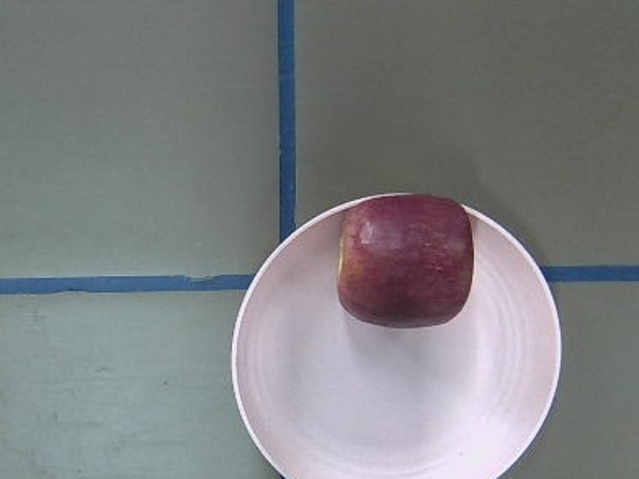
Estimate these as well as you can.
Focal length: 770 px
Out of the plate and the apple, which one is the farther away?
plate
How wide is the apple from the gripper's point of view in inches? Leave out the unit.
2.7
